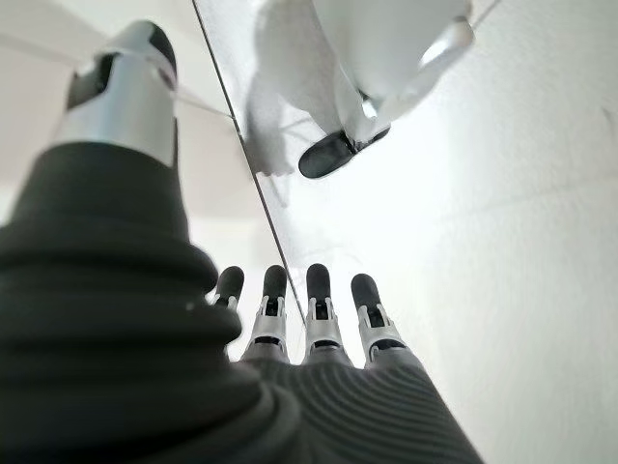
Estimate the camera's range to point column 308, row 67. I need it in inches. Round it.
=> 22 in
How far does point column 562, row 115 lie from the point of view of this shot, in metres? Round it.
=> 0.54 m
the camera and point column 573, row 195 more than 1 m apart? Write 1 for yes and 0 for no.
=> 0
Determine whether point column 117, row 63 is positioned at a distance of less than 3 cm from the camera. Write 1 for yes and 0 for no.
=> 0
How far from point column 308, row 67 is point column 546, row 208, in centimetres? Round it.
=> 49 cm
